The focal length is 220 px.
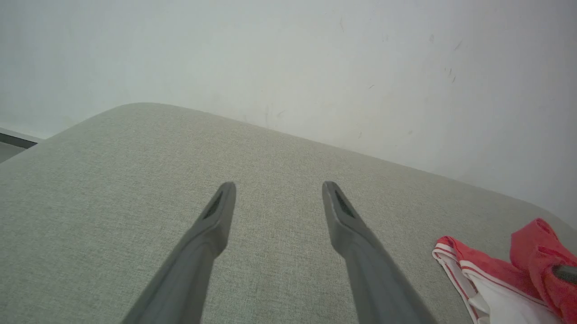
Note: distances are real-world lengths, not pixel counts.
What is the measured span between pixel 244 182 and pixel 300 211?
0.082m

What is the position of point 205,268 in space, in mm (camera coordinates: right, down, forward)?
(-26, 36, 70)

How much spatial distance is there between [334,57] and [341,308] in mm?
499

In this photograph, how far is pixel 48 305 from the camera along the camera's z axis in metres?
0.150

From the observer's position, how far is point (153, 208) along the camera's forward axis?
0.759ft

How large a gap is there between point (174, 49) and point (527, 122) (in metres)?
0.926

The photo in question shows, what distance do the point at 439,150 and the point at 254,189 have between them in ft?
1.892

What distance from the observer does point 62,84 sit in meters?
0.649

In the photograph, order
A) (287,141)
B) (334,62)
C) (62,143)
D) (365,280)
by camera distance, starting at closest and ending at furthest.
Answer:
1. (365,280)
2. (62,143)
3. (287,141)
4. (334,62)

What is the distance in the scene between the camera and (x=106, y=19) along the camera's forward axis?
53.9cm

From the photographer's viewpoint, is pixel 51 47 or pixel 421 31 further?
pixel 51 47

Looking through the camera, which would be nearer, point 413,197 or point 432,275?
point 432,275

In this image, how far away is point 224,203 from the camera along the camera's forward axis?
89 millimetres

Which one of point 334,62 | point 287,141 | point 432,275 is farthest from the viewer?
point 334,62

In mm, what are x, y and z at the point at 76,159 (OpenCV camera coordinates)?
(-269, 5, 277)

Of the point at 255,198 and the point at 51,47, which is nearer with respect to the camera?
the point at 255,198

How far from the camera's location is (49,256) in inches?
6.91

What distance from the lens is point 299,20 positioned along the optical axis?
0.495 m

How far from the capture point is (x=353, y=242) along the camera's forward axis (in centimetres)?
7.3

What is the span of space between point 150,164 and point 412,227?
1.163 ft

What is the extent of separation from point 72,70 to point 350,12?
2.547ft

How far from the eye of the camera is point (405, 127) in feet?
1.949

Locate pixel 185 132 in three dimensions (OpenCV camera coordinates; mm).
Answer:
(-174, -39, 383)
